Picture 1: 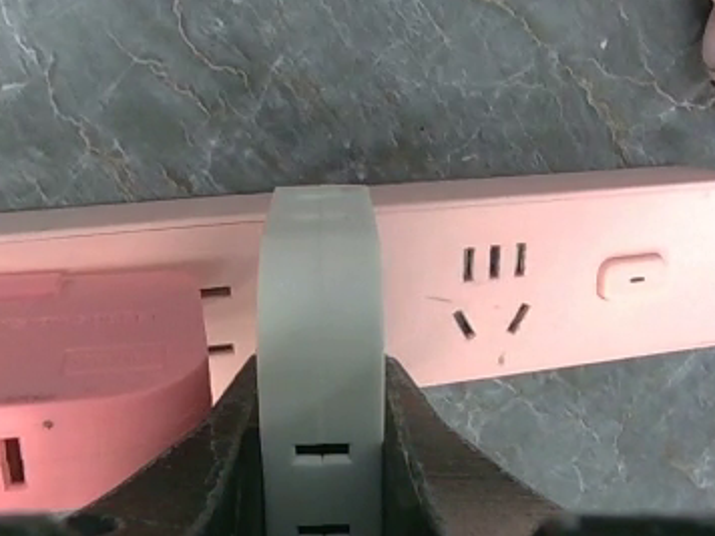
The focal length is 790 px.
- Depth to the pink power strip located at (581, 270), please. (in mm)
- Approx. 184 millimeters.
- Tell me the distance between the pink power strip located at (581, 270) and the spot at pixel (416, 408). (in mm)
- Approx. 84 millimeters.
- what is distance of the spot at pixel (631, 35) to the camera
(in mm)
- Approx. 201 millimeters.
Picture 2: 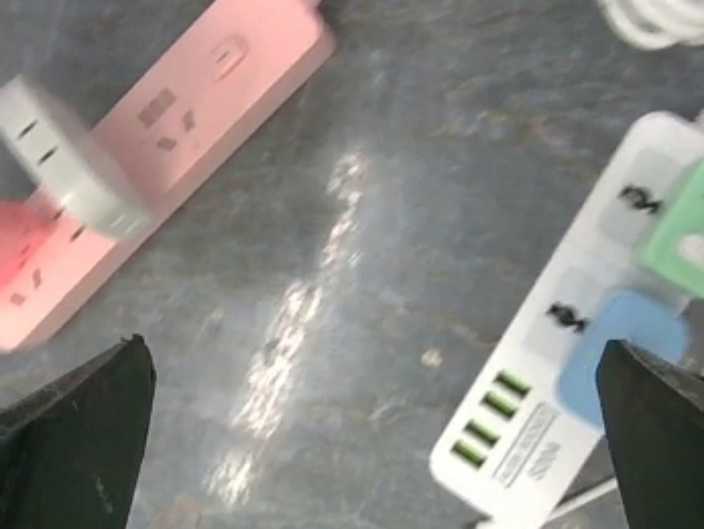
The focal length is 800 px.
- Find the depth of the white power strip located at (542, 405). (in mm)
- Approx. 287 millimeters.
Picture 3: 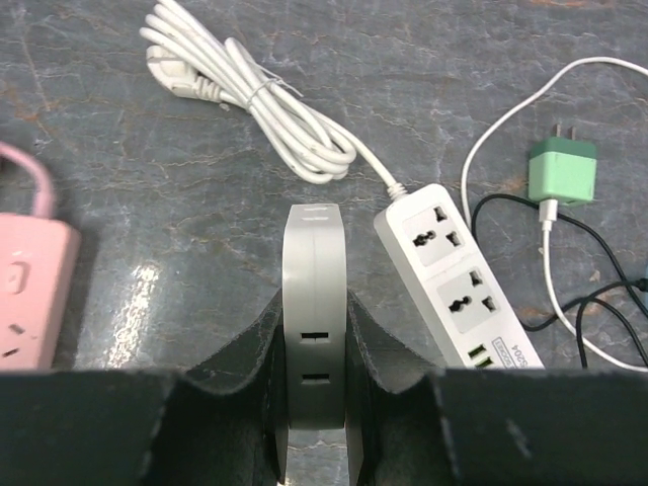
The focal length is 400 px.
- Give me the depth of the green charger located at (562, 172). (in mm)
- Approx. 289 millimeters.
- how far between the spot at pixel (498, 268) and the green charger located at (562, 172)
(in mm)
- Approx. 84 millimeters.
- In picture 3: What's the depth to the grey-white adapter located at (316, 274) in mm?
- Approx. 101 millimeters.
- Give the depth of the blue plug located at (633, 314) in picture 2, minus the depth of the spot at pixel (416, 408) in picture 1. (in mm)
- 138 millimeters.
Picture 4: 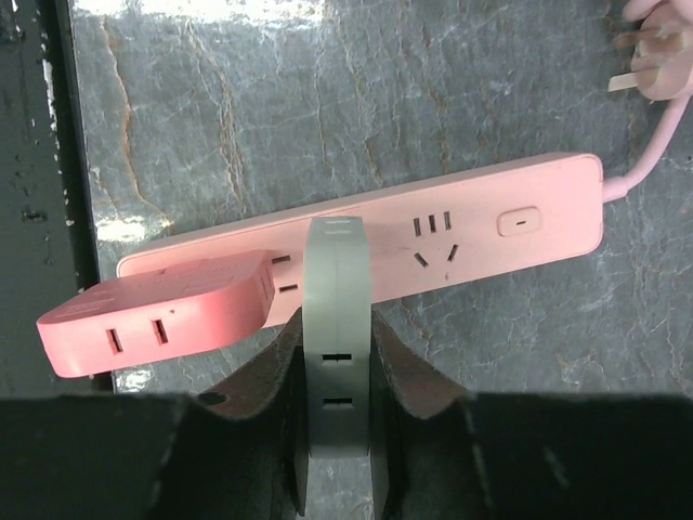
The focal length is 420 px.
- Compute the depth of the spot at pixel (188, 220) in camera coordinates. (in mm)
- Approx. 190 millimeters.
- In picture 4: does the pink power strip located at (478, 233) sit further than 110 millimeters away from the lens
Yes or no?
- Yes.
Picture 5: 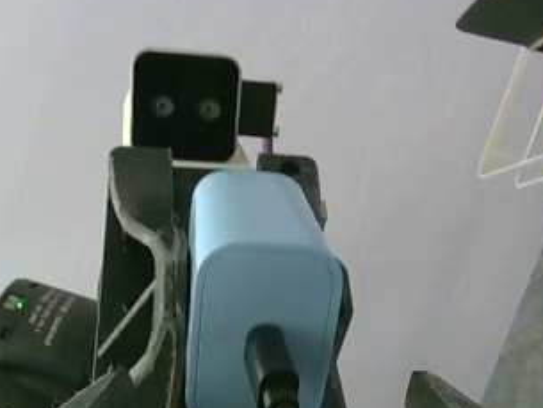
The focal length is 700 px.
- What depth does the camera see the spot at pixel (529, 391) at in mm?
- Approx. 648 millimeters.
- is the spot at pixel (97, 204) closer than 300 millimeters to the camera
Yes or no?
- No.
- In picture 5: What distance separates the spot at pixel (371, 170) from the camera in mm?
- Approx. 814 millimeters.
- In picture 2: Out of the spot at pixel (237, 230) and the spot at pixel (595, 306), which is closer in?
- The spot at pixel (595, 306).
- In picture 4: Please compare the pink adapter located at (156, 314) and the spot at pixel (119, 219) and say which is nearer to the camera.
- The pink adapter located at (156, 314).
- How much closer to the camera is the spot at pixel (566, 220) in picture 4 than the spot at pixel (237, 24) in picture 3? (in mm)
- 127 millimeters.
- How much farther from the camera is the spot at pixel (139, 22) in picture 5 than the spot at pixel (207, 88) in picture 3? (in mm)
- 531 millimeters.
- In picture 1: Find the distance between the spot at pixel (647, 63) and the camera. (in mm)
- Approx. 204 millimeters.
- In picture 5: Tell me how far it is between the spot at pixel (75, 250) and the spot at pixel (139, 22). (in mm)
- Approx. 263 millimeters.
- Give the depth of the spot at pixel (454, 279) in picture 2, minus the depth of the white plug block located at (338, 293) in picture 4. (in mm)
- 221 millimeters.
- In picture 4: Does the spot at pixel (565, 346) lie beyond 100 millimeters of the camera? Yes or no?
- Yes.
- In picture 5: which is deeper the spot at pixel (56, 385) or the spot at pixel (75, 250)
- The spot at pixel (75, 250).
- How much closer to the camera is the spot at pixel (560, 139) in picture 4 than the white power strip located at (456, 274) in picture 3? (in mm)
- 68 millimeters.
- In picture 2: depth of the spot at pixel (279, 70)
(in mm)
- Approx. 318 millimeters.
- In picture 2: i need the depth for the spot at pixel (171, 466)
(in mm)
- Approx. 363 millimeters.
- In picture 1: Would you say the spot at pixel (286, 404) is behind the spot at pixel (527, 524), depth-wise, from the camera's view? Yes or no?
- Yes.
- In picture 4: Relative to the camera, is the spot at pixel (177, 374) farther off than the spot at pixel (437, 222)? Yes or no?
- Yes.
